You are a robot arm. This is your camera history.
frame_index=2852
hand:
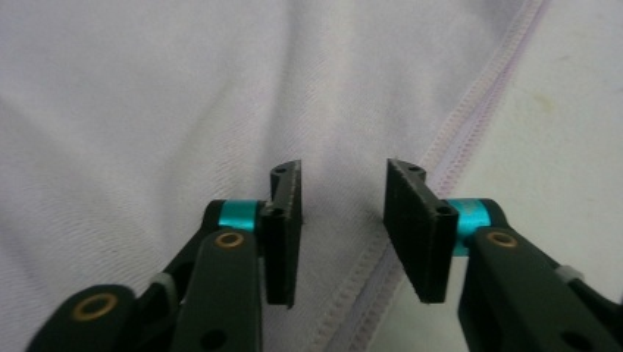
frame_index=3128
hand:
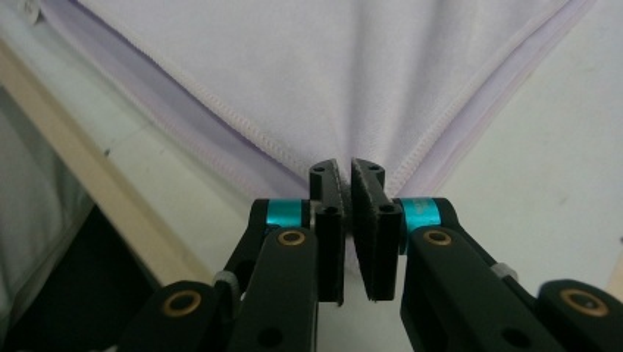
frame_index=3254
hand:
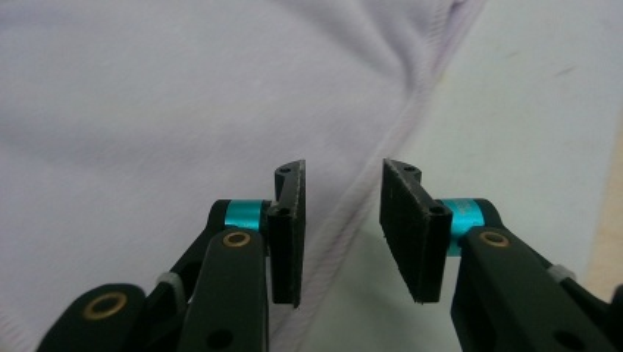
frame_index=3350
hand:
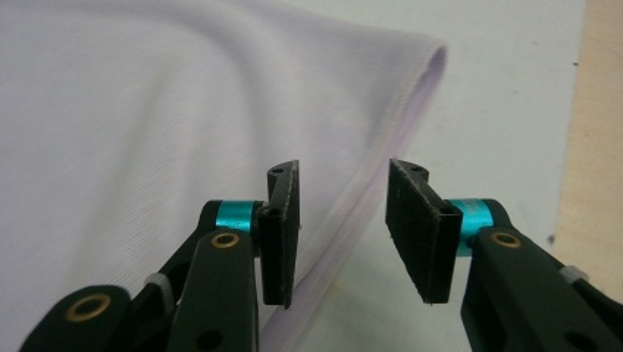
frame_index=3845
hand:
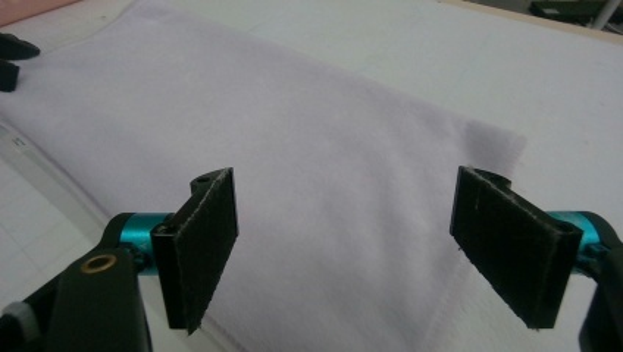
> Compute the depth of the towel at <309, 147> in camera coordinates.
Looking through the camera, the towel at <309, 147> is about 0.215 m away.
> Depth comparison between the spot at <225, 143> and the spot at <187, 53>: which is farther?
Of the spot at <225, 143> and the spot at <187, 53>, the more distant from the viewpoint is the spot at <187, 53>.
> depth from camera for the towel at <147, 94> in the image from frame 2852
Seen from the camera, the towel at <147, 94> in the image from frame 2852 lies at a depth of 0.146 m.
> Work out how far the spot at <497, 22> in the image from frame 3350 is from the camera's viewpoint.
From the lens, the spot at <497, 22> in the image from frame 3350 is about 0.217 m away.
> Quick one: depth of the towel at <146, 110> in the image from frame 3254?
Relative to the camera, the towel at <146, 110> in the image from frame 3254 sits at a depth of 0.160 m.
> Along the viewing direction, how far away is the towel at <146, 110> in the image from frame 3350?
The towel at <146, 110> in the image from frame 3350 has a depth from the camera of 0.185 m.
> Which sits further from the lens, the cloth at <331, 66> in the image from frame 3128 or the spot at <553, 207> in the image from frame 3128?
In terms of distance to the camera, between the spot at <553, 207> in the image from frame 3128 and the cloth at <331, 66> in the image from frame 3128 the larger belongs to the cloth at <331, 66> in the image from frame 3128.
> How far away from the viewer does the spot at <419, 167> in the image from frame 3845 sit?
Measured from the camera, the spot at <419, 167> in the image from frame 3845 is 0.200 m away.
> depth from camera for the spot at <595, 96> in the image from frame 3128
The scene depth at the spot at <595, 96> in the image from frame 3128 is 0.171 m.
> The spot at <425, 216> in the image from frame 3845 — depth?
The spot at <425, 216> in the image from frame 3845 appears at a camera distance of 0.177 m.
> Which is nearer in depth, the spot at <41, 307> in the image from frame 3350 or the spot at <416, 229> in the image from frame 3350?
Of the spot at <41, 307> in the image from frame 3350 and the spot at <416, 229> in the image from frame 3350, the camera is closer to the spot at <416, 229> in the image from frame 3350.
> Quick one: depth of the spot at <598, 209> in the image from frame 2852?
The spot at <598, 209> in the image from frame 2852 has a depth from the camera of 0.115 m.
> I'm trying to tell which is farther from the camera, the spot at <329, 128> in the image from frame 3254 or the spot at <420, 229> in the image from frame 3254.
As for the spot at <329, 128> in the image from frame 3254 and the spot at <420, 229> in the image from frame 3254, the farther away is the spot at <329, 128> in the image from frame 3254.
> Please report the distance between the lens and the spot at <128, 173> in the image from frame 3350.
The spot at <128, 173> in the image from frame 3350 lies at roughly 0.160 m from the camera.
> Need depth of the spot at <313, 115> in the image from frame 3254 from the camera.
Relative to the camera, the spot at <313, 115> in the image from frame 3254 sits at a depth of 0.146 m.
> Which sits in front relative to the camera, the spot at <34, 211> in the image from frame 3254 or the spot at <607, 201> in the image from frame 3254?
The nearer to the camera, of the spot at <34, 211> in the image from frame 3254 and the spot at <607, 201> in the image from frame 3254, is the spot at <607, 201> in the image from frame 3254.
